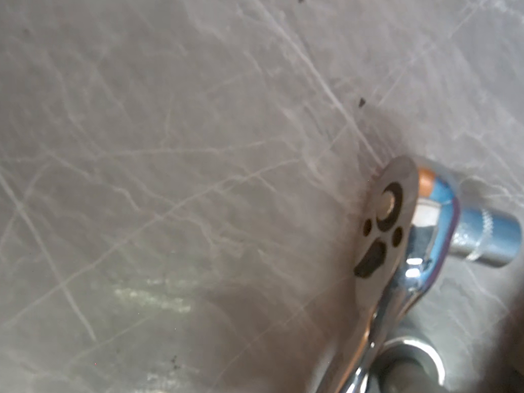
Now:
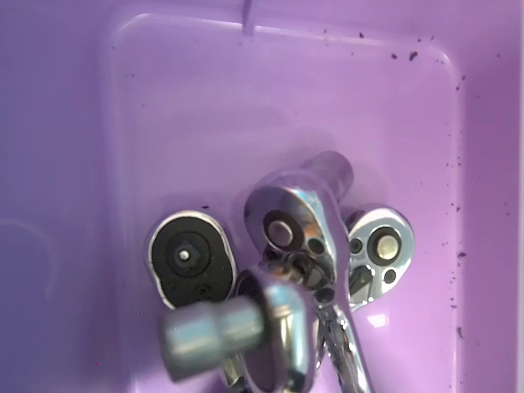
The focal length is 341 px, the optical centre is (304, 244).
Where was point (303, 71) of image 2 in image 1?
out of view
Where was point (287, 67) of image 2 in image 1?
out of view
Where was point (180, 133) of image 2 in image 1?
out of view
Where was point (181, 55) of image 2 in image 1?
out of view
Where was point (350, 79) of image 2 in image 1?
out of view
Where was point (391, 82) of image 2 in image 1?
out of view
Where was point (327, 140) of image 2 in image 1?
out of view
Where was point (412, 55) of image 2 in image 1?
out of view
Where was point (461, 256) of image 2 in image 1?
out of view
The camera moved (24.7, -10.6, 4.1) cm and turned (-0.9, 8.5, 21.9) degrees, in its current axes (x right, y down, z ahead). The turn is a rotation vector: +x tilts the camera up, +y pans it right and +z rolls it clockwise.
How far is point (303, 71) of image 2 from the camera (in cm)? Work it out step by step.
In image 1: out of view, so can't triangulate
Depth ≈ 12.8 cm
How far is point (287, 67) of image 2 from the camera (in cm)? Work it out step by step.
In image 1: out of view, so can't triangulate
Depth ≈ 12.6 cm
